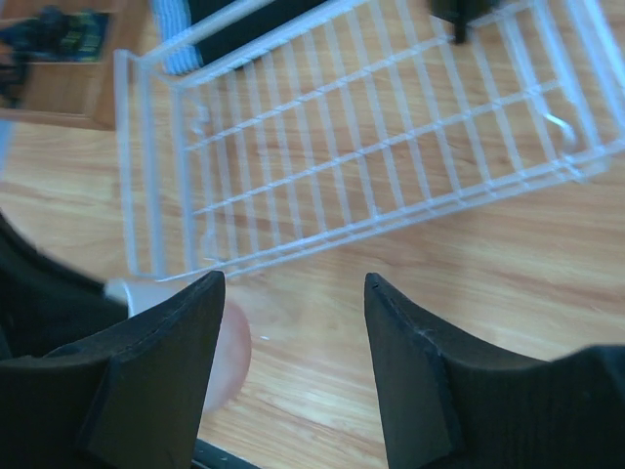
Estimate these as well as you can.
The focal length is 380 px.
Question: How far back from the lens is the spot at pixel [337, 359]? Give it in centimeters. Digits only.
Answer: 40.3

Question: Distance of the rack at pixel [371, 147] from the lens? Give it in centimeters. Digits only.
Answer: 42.6

Question: What's the depth of the spot at pixel [55, 164] in this frame? Give it in centimeters. Digits only.
Answer: 64.4

Question: i need the depth for the spot at pixel [84, 84]
Give it in centimeters. Digits only.
Answer: 60.2

Question: Answer this for the image: the spot at pixel [158, 402] closer to the camera than the spot at pixel [317, 356]?
Answer: Yes

Question: is the spot at pixel [244, 209] closer than 30 centimeters to the camera
Answer: No

Question: Tell me the distance between the rack at pixel [371, 147] and the spot at pixel [84, 84]. Give it in centimeters. Digits only.
Answer: 48.5

Question: Give the 3D distance separating the spot at pixel [158, 402] and the spot at pixel [317, 356]. Give it in centimeters. Digits only.
Answer: 34.2

